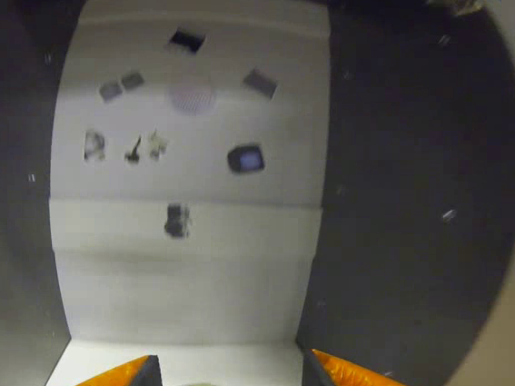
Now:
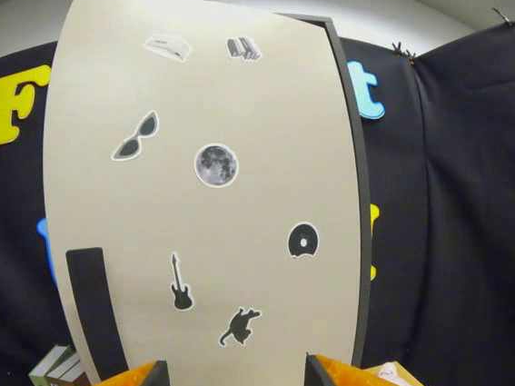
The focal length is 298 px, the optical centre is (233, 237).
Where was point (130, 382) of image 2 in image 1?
on the gripper
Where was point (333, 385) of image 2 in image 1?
on the gripper
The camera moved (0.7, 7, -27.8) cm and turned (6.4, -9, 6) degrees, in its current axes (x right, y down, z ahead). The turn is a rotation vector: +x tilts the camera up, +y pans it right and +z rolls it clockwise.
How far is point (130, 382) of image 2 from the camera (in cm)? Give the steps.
Match in image 1: it moves with the camera, so can't triangulate
Depth by eye ~ 12.2 cm
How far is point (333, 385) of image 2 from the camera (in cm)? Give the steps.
Match in image 1: it moves with the camera, so can't triangulate
Depth by eye ~ 11.1 cm
